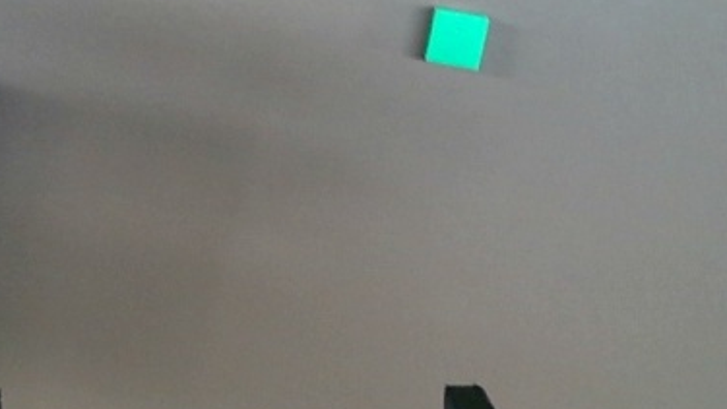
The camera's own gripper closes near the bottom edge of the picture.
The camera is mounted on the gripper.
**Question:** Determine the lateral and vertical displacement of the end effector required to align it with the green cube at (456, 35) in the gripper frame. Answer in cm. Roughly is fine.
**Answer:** It's 14 cm to the right and 8 cm up.

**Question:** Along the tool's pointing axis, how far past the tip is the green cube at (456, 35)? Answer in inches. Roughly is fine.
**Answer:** Estimated 14 in.

